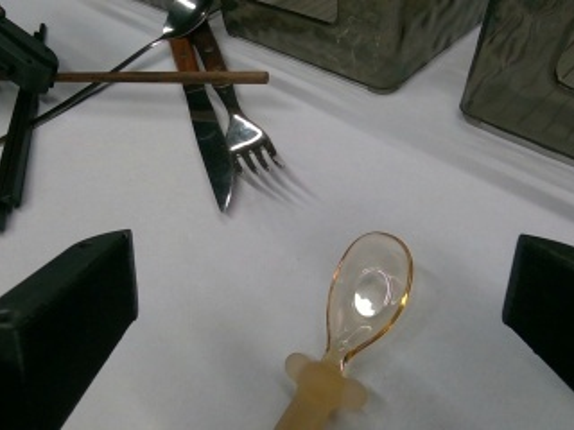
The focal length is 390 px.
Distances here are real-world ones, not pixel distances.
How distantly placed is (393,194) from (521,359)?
79 mm

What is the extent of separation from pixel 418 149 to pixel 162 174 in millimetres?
130

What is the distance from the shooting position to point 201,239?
172 millimetres

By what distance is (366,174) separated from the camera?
0.604ft

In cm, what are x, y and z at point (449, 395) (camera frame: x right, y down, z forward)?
(5.0, 5.6, 12.1)

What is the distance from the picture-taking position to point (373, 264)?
153mm

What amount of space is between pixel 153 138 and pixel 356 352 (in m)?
0.162

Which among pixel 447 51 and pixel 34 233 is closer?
pixel 34 233

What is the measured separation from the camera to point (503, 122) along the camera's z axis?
0.614 ft

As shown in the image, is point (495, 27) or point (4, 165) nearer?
point (495, 27)

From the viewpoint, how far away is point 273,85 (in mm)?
241

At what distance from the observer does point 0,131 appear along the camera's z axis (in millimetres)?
247

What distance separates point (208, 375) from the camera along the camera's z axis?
13.3cm

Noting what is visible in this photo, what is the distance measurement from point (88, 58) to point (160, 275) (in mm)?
223

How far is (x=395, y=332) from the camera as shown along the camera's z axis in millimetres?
136

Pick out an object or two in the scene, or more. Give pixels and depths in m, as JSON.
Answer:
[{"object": "translucent amber plastic spoon", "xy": [366, 291], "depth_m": 0.146}, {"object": "steel knife", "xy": [208, 153], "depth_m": 0.200}]

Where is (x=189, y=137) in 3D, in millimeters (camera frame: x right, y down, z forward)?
(-55, -44, 218)
